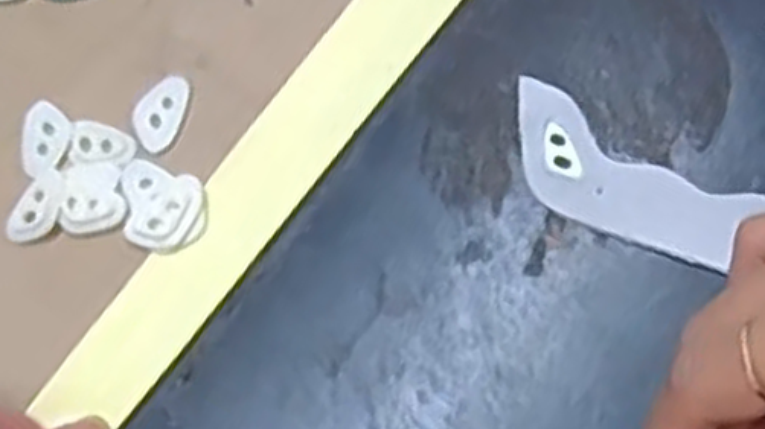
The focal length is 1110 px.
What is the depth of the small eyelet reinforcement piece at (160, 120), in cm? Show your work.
Opposite edges: (183, 77), (146, 152)
Physical size ≈ 2.8 cm
Size in pixels = sqrt((183 - 146)^2 + (152 - 77)^2) = 84 px
Depth = focal length * physical size / size in pixels = 1110 * 2.8 / 84 = 37.0 cm
